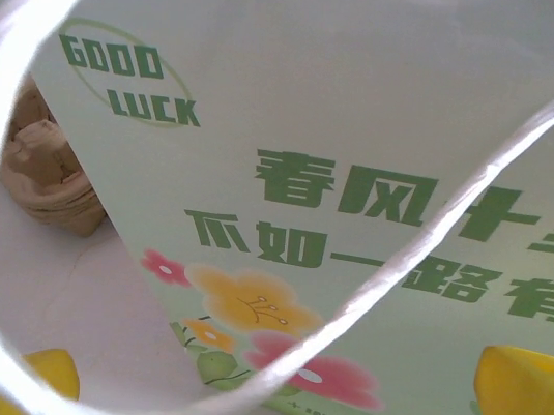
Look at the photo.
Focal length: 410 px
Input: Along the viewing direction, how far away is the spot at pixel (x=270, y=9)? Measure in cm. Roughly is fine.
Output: 7 cm
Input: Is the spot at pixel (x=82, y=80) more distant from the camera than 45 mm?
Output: yes
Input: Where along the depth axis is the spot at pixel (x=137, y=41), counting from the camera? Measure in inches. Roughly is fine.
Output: 3 in
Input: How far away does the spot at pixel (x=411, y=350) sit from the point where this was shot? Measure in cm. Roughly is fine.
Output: 14 cm
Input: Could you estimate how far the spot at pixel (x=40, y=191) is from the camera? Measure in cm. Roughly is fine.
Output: 34 cm
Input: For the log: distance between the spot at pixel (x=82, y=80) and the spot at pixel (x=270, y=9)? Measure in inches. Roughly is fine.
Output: 2 in
